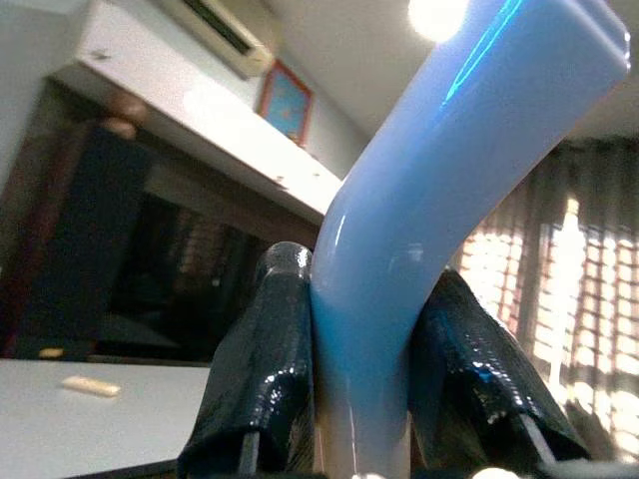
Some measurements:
Estimate the camera's range to the spot at pixel (327, 244). (in inches) Leave out the unit. 2.8
From the camera, how far is the spot at pixel (453, 159) (inches)? Leave out the unit. 2.4
Based on this photo, what's the distance between the spot at pixel (361, 187) and the spot at pixel (453, 159) (inches)? Leave out the unit. 0.6
What's the depth of the spot at pixel (406, 128) in this frame (inches)? Leave out the unit. 2.5
how far away is the spot at pixel (331, 218) from the camera in this shot
(in inches) Leave out the unit. 2.9
